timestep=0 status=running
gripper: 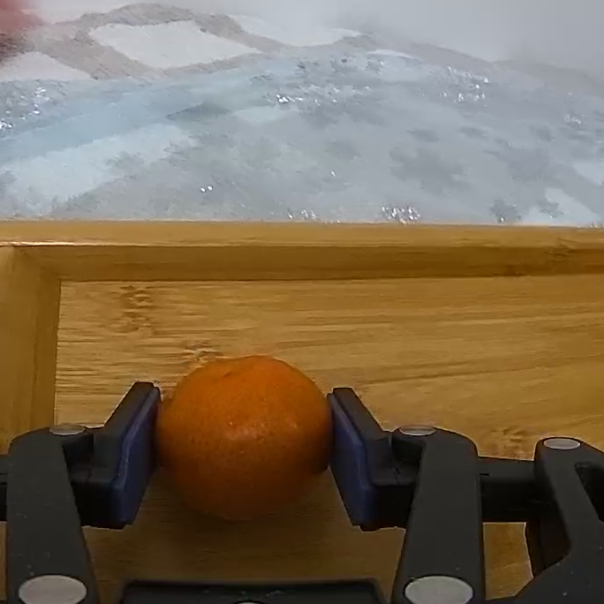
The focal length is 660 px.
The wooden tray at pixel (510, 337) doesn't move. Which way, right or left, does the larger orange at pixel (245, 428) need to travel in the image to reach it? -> right
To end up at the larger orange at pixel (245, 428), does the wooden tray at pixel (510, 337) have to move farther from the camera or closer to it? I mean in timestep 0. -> closer
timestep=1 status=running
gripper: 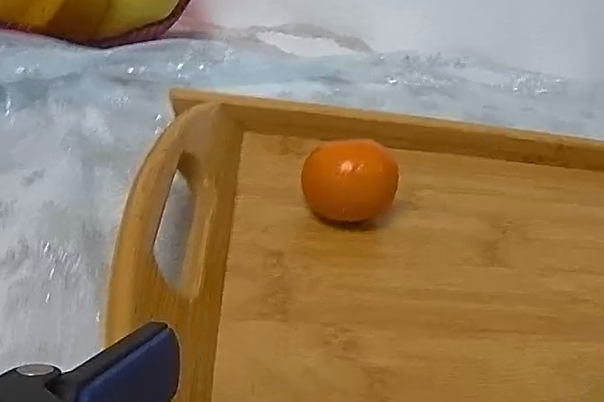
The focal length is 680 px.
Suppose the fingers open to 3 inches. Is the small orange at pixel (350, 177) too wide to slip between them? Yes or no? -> no
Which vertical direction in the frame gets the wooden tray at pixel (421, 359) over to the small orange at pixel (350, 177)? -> up
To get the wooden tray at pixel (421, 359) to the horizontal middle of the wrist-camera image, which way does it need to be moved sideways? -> left
